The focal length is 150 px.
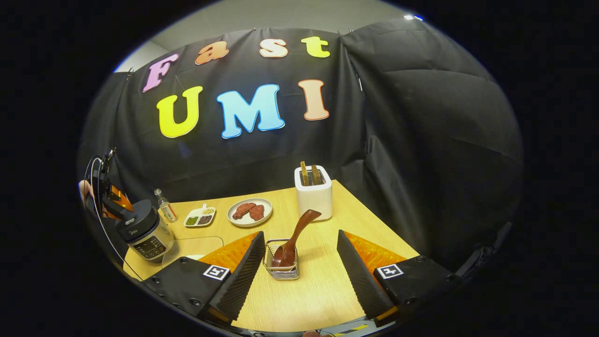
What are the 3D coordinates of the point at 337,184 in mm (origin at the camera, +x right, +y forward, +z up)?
(203, 781, -75)

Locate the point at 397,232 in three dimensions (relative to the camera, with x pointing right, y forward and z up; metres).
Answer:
(0.605, 0.710, -0.425)

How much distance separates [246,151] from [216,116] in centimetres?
29.2

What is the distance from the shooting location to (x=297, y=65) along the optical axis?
2.476ft

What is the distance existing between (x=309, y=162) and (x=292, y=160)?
114 millimetres

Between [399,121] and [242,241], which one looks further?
[399,121]

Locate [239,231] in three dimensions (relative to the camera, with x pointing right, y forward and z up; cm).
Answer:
(-22.6, 49.0, -25.6)

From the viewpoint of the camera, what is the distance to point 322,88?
2.779ft

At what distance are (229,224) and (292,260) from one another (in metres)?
0.39

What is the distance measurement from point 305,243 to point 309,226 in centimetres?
8.4

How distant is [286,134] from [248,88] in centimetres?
39.5

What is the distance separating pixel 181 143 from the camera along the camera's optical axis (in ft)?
2.10

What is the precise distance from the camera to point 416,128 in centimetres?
57.3

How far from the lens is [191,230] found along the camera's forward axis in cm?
48.5

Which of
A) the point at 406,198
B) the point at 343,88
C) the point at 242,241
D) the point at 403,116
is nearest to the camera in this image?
the point at 242,241

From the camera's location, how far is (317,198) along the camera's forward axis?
18.83 inches

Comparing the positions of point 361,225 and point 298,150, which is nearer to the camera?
point 361,225

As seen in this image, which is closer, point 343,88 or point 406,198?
point 406,198

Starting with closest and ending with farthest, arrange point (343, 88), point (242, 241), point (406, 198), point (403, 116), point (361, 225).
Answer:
point (242, 241)
point (361, 225)
point (403, 116)
point (406, 198)
point (343, 88)

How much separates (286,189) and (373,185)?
0.56 meters

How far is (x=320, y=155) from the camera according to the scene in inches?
37.35

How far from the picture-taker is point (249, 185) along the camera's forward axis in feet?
2.74

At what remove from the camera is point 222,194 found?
80.3cm
